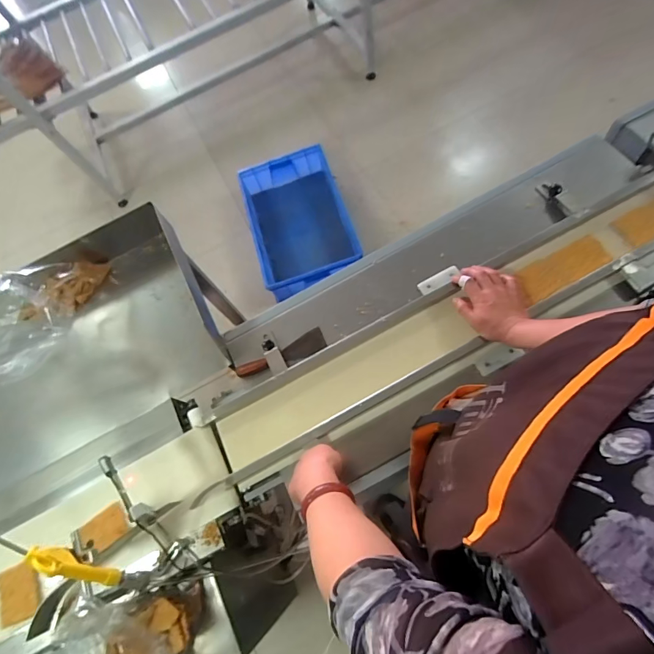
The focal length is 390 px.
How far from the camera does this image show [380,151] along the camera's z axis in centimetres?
195.0

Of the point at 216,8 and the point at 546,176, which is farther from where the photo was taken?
the point at 216,8

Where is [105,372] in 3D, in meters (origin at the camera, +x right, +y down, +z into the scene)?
(-0.469, 0.096, 0.836)

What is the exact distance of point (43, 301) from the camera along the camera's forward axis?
30.00 inches

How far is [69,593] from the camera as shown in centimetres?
67.0

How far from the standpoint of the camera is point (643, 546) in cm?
17.0

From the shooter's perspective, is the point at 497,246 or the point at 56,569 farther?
the point at 497,246

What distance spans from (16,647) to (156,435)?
1.263 ft

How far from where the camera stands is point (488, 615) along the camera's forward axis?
235 mm

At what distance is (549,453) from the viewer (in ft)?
0.775

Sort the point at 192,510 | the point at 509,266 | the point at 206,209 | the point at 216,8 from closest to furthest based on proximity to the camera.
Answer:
the point at 192,510, the point at 509,266, the point at 216,8, the point at 206,209

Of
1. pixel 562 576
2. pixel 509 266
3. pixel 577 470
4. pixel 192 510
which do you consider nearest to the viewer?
pixel 562 576

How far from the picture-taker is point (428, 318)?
745 millimetres

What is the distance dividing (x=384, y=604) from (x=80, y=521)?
621 millimetres

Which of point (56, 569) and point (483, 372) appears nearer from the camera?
point (56, 569)

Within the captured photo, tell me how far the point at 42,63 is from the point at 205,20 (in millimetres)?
677

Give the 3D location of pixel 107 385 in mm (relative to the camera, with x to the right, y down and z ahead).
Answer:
(-462, 124, 833)

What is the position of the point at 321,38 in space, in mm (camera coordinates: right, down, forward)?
(-32, -1602, 2190)

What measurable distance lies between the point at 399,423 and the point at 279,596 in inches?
25.74

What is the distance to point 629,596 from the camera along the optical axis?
0.160m

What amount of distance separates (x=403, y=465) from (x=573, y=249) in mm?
511

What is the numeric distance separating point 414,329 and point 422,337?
0.022 metres

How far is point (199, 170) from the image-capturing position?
1.923 meters
